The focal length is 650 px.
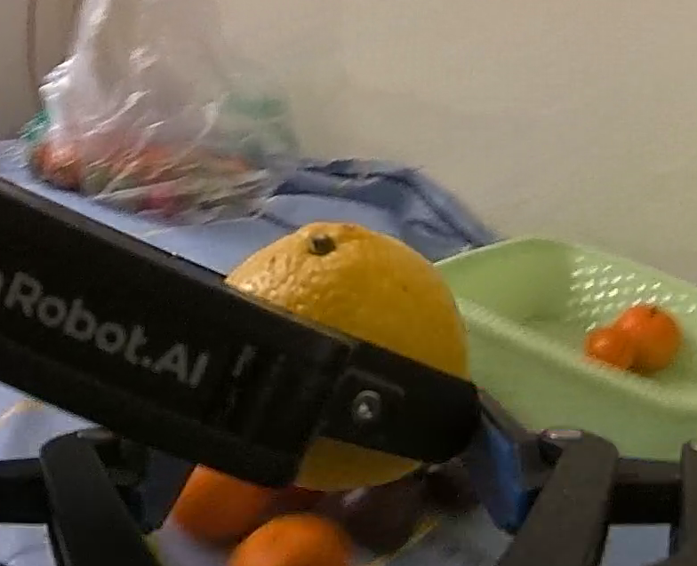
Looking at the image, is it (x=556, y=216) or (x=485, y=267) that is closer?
(x=485, y=267)

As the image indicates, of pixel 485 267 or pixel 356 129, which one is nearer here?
pixel 485 267

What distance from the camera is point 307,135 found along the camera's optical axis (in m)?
0.602

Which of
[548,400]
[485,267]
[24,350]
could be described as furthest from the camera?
[485,267]

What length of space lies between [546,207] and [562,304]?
0.088 metres

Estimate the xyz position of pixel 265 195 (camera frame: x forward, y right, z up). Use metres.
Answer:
(0.549, -0.069, 0.073)

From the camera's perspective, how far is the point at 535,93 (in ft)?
1.504

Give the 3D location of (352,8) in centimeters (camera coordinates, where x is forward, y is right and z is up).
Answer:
(52.8, 0.5, 23.2)

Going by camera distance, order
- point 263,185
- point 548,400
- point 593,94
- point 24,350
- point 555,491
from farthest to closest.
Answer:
point 263,185 > point 593,94 > point 548,400 > point 555,491 > point 24,350

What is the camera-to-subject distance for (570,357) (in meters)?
0.265

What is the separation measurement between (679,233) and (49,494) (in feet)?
1.451

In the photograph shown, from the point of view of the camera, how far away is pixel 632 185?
434 millimetres

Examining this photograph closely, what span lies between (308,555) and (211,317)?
0.486 ft

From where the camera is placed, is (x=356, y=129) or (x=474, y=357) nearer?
(x=474, y=357)

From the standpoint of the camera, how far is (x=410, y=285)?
126mm

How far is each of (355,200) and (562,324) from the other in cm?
21.4

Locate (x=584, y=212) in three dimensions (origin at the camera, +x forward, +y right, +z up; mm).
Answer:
(463, 173, 50)

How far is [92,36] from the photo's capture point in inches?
20.10

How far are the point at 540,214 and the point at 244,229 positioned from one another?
0.228 m

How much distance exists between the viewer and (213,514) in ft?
0.708

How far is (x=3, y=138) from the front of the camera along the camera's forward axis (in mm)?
781

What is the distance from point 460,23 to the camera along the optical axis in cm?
47.6

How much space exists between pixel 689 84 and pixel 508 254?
0.171 meters
